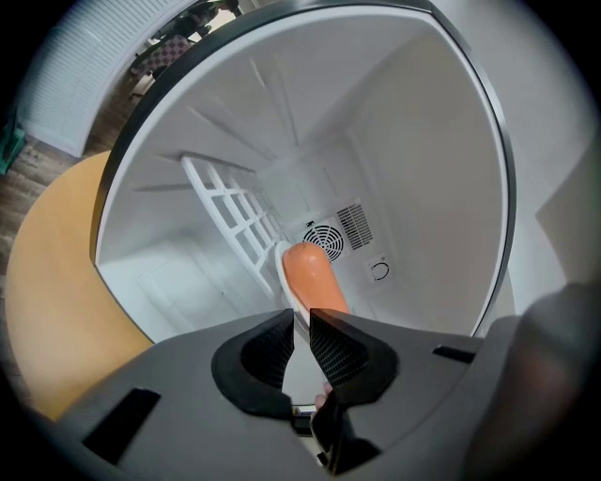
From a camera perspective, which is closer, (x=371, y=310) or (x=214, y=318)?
(x=214, y=318)

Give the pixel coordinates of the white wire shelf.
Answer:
[234,211]

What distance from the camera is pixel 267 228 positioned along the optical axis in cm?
17.6

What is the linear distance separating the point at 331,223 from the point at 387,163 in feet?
0.441

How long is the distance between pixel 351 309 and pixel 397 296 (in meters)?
0.109

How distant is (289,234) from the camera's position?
0.882 ft

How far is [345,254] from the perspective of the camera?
279 mm

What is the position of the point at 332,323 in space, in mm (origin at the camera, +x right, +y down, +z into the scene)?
(20, 53, 80)

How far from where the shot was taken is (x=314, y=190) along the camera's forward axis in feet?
0.795

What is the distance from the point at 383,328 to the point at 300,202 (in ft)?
0.738

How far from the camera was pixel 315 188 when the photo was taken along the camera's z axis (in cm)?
24.1

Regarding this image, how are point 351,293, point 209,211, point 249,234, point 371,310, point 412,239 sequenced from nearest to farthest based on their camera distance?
point 209,211 < point 249,234 < point 412,239 < point 371,310 < point 351,293

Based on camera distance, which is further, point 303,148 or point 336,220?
point 336,220

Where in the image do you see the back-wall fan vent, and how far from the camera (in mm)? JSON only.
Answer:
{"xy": [328, 240], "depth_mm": 260}

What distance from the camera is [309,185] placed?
0.240 meters

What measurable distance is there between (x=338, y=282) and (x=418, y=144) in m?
0.280

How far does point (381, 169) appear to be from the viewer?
0.580ft

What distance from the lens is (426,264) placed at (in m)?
0.166

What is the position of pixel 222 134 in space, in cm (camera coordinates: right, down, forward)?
(-6.0, -8.0, 8.5)
